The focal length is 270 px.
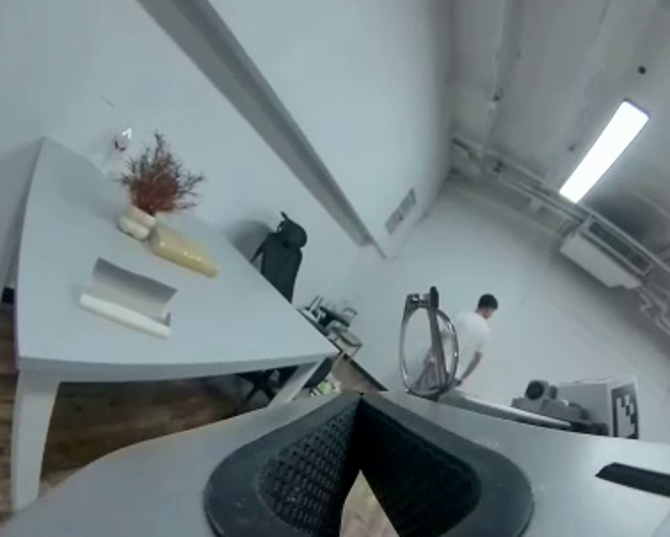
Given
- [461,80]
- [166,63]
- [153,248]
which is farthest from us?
[461,80]

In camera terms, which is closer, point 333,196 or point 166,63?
point 166,63

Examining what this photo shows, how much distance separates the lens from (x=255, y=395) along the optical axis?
5.397ft

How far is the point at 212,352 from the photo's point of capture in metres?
0.520

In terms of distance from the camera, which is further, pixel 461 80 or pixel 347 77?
pixel 461 80

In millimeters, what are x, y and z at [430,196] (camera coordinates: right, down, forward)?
(1313, -992, 3469)

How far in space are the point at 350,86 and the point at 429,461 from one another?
1749 millimetres

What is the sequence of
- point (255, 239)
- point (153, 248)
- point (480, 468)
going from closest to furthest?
1. point (480, 468)
2. point (153, 248)
3. point (255, 239)

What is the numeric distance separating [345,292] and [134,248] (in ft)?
9.712

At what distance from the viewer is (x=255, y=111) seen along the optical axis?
1246mm

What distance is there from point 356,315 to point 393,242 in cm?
105.5

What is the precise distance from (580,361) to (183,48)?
4397 mm

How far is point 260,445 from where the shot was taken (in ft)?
0.219

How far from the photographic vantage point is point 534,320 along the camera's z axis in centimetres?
276.9

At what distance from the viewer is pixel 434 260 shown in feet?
11.113

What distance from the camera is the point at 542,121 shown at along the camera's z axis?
75.21 inches

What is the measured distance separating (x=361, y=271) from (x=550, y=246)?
8.344 ft

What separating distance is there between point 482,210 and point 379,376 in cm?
260.9

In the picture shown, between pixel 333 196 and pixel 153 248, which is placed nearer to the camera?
pixel 153 248

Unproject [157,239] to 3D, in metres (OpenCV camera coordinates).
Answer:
(-0.505, -0.081, 0.691)

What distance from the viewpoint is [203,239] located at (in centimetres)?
115.0

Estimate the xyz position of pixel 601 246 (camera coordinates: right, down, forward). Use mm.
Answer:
(2838, -224, 2102)

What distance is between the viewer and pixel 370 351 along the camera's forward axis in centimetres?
334.1
